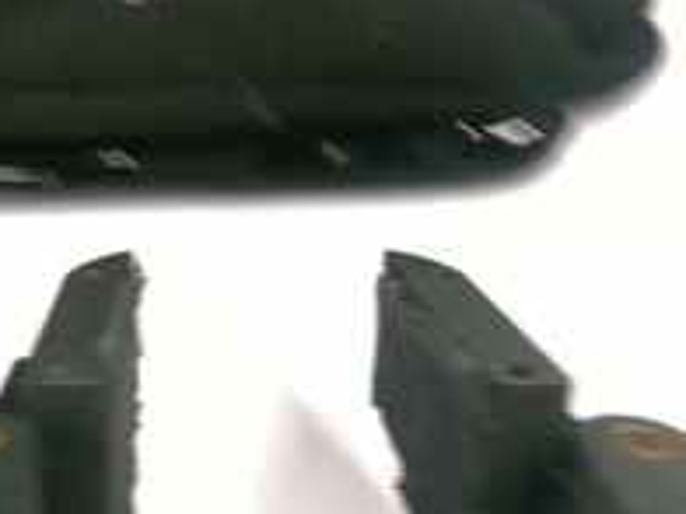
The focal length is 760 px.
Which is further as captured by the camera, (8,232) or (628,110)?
(628,110)

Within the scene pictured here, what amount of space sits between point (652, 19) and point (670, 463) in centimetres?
14.4

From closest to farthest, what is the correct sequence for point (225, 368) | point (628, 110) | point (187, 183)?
1. point (225, 368)
2. point (187, 183)
3. point (628, 110)

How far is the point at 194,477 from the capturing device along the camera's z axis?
12.2 cm

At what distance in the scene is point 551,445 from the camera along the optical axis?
76 millimetres

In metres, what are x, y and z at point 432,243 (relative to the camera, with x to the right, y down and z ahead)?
(0.016, -0.003, 0.153)

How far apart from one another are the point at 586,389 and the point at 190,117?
0.088m

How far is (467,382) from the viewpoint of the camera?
0.248 feet

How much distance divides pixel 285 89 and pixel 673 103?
0.085 metres

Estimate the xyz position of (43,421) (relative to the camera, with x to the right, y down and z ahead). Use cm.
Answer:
(-2.9, 1.6, 6.9)

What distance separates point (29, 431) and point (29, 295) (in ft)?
0.256

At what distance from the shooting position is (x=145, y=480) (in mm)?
121

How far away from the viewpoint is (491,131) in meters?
0.167

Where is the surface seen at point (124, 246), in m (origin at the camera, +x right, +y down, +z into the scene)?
(-0.043, -0.002, 0.146)

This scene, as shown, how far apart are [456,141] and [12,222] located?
93mm

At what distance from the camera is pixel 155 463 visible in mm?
123

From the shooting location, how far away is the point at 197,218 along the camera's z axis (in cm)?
15.0

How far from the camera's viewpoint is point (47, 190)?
0.151 meters

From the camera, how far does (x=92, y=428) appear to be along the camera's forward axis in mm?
70

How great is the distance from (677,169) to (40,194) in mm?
130

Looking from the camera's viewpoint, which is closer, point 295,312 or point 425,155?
point 295,312

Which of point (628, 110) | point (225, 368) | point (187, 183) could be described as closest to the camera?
point (225, 368)

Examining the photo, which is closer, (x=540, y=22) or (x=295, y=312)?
(x=295, y=312)
